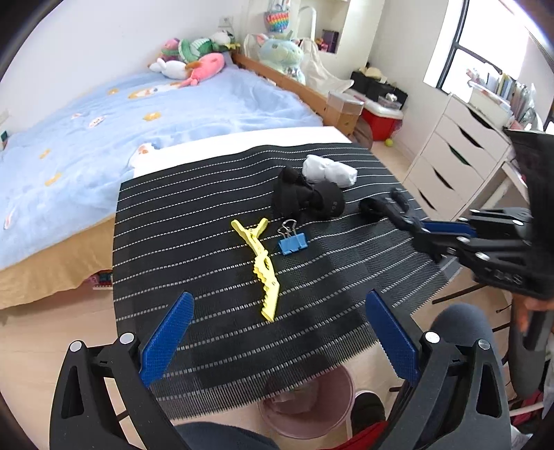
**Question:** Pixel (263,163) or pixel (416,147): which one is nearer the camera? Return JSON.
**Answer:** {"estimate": "pixel (263,163)"}

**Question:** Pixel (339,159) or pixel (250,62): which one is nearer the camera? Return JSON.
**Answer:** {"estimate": "pixel (339,159)"}

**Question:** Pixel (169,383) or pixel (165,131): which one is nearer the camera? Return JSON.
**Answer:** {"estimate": "pixel (169,383)"}

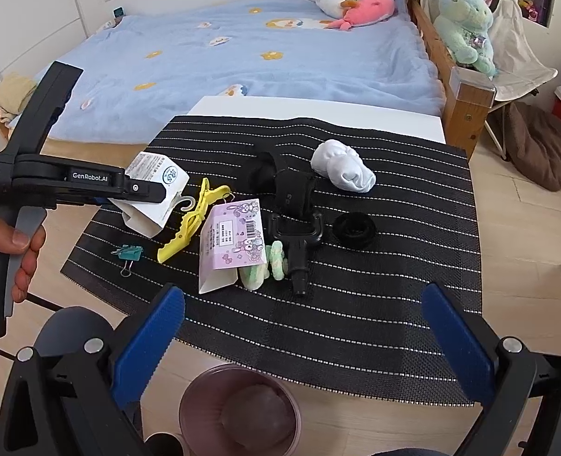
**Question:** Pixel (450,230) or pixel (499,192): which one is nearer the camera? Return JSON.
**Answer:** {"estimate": "pixel (450,230)"}

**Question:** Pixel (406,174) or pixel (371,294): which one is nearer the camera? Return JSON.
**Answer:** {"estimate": "pixel (371,294)"}

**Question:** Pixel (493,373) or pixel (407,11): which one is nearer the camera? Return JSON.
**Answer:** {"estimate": "pixel (493,373)"}

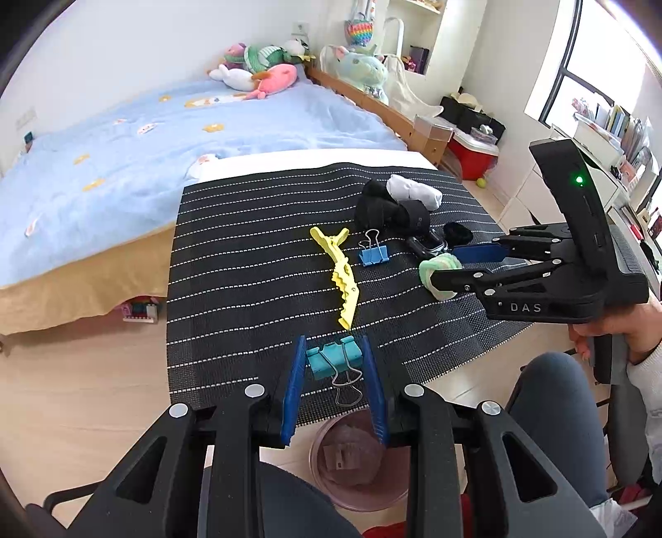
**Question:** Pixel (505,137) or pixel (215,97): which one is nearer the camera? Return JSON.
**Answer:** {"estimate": "pixel (215,97)"}

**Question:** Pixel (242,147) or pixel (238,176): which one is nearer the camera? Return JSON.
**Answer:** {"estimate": "pixel (238,176)"}

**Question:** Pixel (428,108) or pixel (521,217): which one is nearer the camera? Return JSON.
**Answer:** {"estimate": "pixel (521,217)"}

